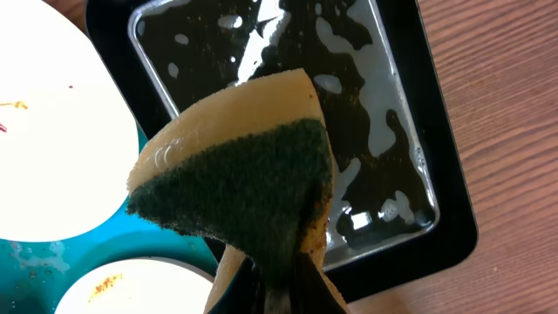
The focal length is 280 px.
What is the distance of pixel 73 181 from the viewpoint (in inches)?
8.91

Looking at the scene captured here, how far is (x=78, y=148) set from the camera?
219 millimetres

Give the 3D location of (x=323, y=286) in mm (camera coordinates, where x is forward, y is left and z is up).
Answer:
(64, -11, -30)

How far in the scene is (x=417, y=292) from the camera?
0.27 metres

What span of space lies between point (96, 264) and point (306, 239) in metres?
0.25

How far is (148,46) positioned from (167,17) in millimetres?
25

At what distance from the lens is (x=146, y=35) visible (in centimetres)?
20.1

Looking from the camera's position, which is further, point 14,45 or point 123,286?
point 123,286

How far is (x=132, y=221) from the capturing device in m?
0.24

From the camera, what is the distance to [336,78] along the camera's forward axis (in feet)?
0.70

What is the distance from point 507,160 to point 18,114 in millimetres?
390

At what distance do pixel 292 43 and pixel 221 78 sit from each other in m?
0.06

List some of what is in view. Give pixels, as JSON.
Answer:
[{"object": "coarse green sponge", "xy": [245, 175]}]

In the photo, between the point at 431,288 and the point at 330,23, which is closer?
the point at 330,23

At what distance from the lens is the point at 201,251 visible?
0.25 metres

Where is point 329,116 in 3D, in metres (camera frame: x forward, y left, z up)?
(0.219, -0.041, 0.031)

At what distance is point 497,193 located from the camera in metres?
0.24
